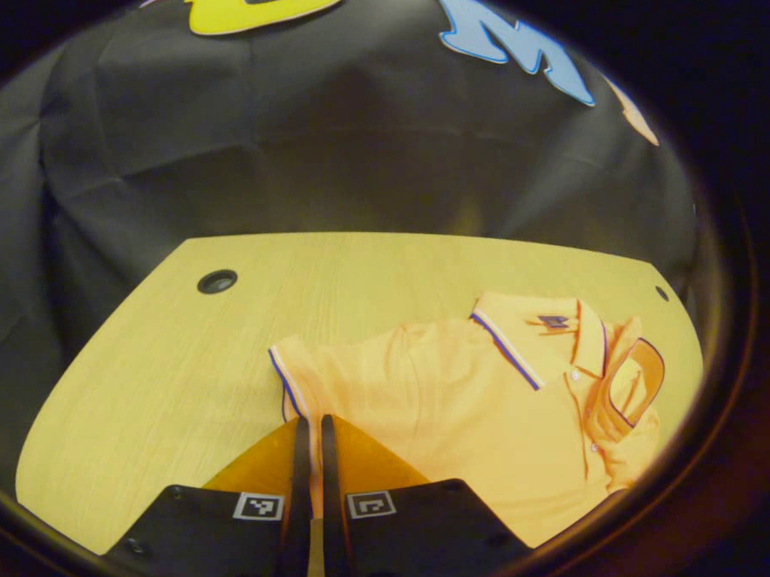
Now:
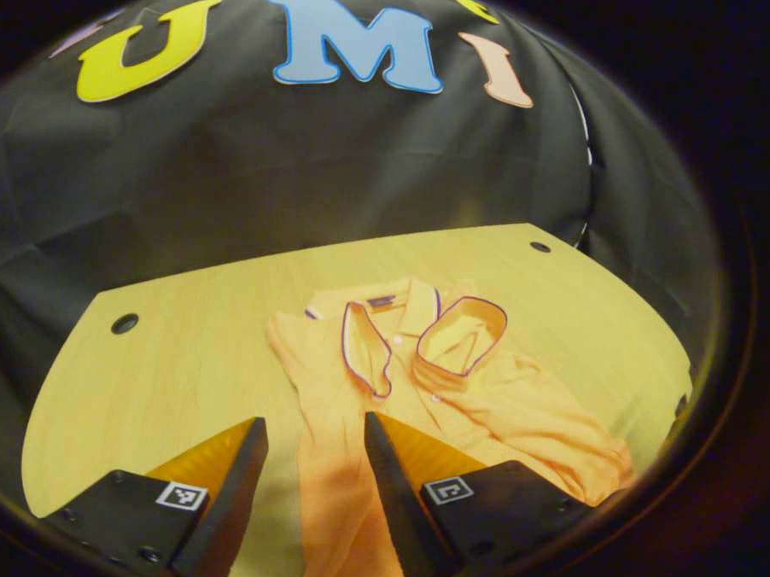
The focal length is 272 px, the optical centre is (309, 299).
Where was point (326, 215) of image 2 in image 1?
[486, 202]
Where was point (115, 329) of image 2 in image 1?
[203, 285]
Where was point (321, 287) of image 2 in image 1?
[486, 287]
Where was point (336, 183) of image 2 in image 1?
[503, 167]
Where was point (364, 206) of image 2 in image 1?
[524, 201]
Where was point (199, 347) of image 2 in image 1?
[326, 336]
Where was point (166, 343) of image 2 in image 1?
[275, 319]
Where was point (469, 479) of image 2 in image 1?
on the gripper
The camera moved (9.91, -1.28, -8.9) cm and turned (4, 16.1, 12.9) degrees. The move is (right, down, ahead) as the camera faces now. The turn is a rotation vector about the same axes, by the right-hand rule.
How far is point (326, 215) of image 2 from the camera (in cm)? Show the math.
Match in image 1: (486, 202)
Lens distortion: too large to triangulate
Depth ≈ 50.7 cm
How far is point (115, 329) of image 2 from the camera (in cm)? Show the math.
Match in image 1: (203, 285)
Lens distortion: too large to triangulate
Depth ≈ 37.5 cm
